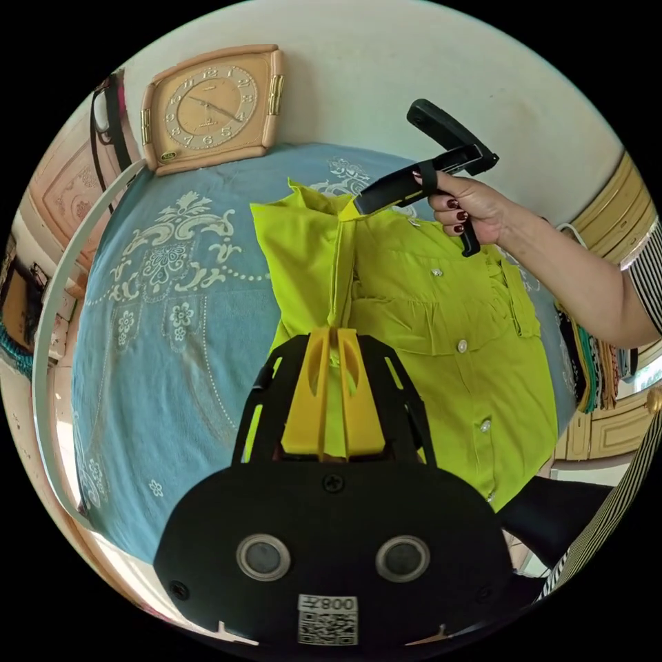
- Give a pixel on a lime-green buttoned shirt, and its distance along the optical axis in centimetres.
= x=442, y=323, 23 centimetres
